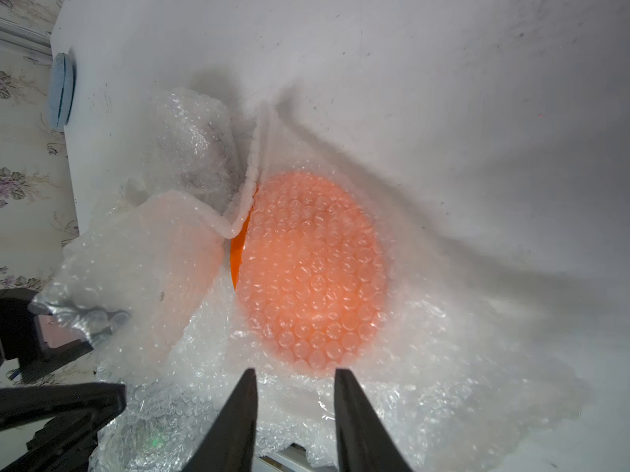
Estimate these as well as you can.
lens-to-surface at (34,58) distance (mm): 581
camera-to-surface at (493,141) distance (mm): 152
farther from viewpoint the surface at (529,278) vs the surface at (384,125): surface at (384,125)
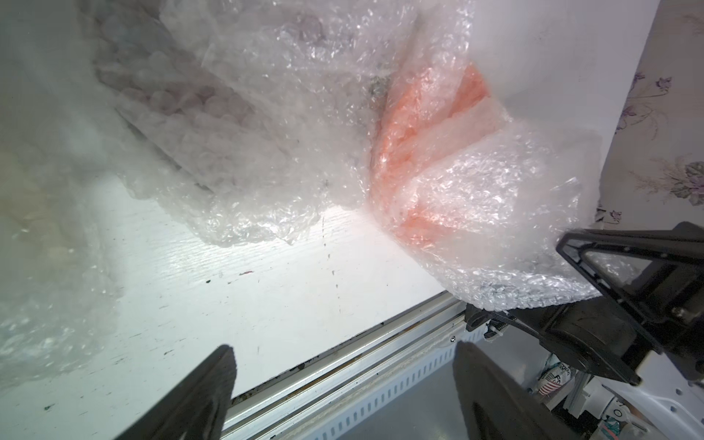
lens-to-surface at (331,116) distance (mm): 144
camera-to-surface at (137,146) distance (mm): 136
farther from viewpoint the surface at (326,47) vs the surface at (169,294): surface at (169,294)
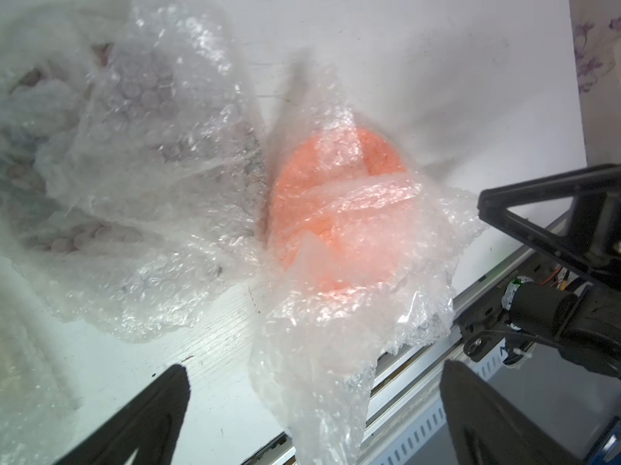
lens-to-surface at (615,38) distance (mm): 379
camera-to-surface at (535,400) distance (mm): 418
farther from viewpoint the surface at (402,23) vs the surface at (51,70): surface at (402,23)
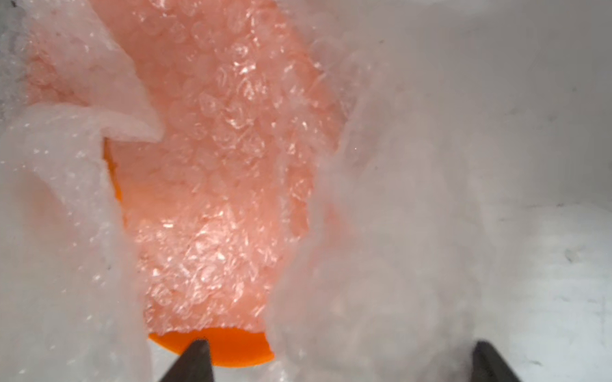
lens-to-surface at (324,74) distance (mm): 130
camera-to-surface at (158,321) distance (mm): 180
